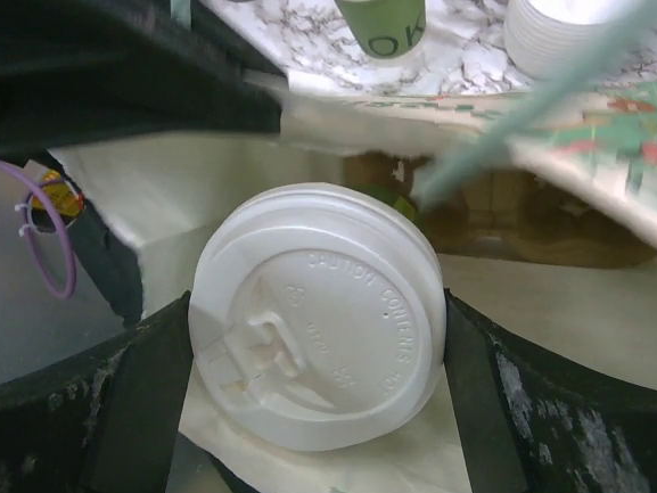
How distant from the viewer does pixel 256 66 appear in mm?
109

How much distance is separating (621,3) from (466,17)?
13.5 centimetres

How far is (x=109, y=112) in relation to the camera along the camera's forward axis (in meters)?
0.115

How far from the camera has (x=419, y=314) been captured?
0.126m

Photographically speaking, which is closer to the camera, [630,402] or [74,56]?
[630,402]

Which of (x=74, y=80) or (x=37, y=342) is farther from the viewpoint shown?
(x=37, y=342)

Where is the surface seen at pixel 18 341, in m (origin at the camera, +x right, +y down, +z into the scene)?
(-0.337, 0.103, 0.486)

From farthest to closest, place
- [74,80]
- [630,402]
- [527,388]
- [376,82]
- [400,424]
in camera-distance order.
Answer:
[376,82] → [400,424] → [74,80] → [527,388] → [630,402]

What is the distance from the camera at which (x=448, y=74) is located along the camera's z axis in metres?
0.407

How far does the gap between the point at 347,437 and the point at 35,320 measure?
47.2 cm

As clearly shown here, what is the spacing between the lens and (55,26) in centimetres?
9.3

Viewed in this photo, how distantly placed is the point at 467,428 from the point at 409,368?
23 mm

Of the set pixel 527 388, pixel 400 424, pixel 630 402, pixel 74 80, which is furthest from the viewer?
pixel 400 424

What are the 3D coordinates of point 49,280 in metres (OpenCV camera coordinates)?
(-0.307, 0.038, 0.493)

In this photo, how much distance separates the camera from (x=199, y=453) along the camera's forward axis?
1.251 feet

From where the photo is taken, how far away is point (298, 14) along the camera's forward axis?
488 mm

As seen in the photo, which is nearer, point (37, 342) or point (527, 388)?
point (527, 388)

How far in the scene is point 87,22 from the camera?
90 mm

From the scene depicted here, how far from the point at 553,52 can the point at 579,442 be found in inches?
13.85

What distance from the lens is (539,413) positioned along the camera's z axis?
0.076m

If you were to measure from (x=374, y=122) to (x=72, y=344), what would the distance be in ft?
1.541

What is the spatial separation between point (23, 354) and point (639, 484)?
0.565 meters

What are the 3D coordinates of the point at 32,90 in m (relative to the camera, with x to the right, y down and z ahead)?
(-0.075, -0.039, 0.113)
